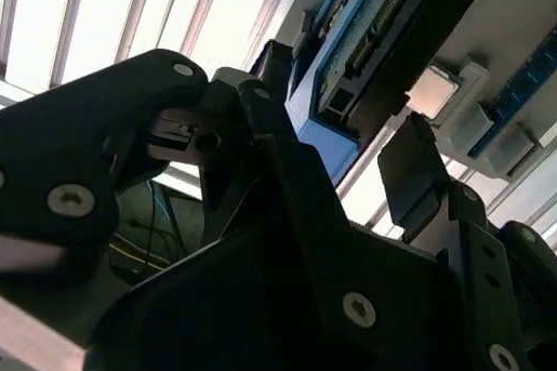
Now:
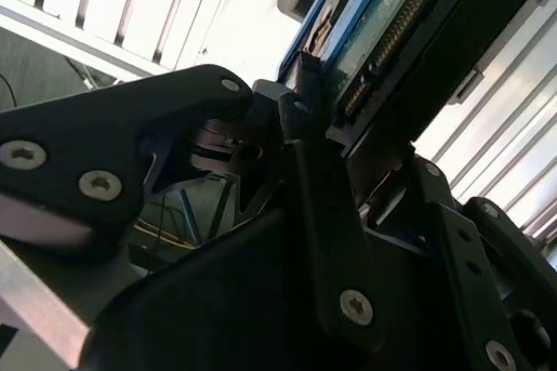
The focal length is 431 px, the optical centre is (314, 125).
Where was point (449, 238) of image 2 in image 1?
on the gripper
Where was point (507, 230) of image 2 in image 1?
on the gripper
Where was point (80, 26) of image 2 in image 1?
[2, 76]
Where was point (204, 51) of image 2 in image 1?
hidden
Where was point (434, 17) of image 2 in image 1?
moved
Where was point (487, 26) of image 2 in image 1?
moved
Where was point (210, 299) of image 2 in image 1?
on the gripper
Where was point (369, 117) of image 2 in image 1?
moved
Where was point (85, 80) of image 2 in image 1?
hidden
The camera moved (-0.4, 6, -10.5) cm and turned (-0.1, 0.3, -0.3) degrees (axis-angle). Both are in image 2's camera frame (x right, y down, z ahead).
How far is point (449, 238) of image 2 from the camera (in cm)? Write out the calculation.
Match in image 1: it moves with the camera, so can't triangulate
Estimated depth: about 9.2 cm
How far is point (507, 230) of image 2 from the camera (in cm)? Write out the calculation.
Match in image 1: it moves with the camera, so can't triangulate
Estimated depth: about 11.3 cm
